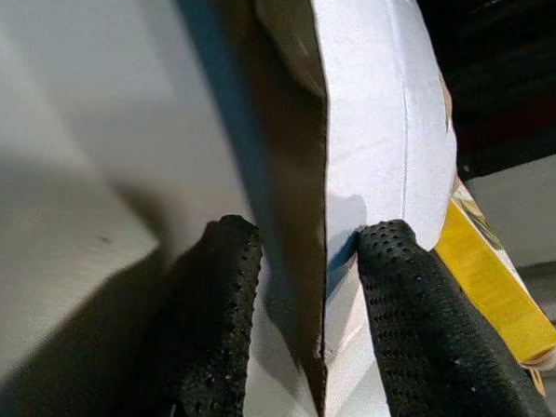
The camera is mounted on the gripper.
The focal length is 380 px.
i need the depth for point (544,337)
22.2 cm.
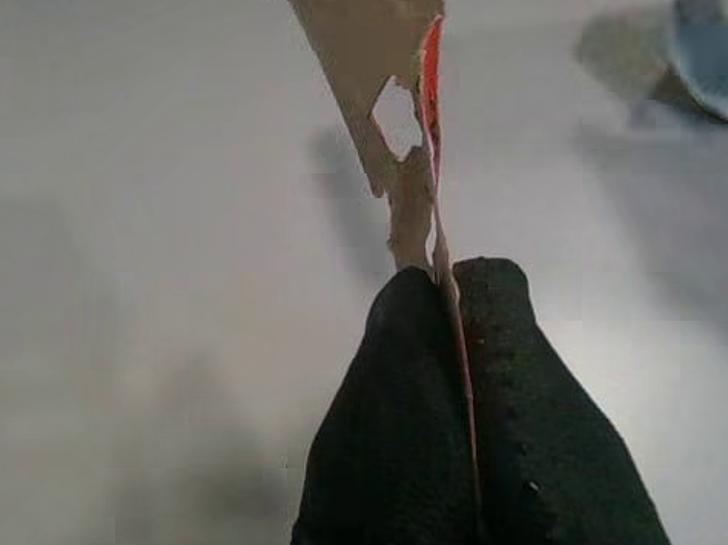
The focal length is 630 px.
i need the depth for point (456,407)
6.7 cm.
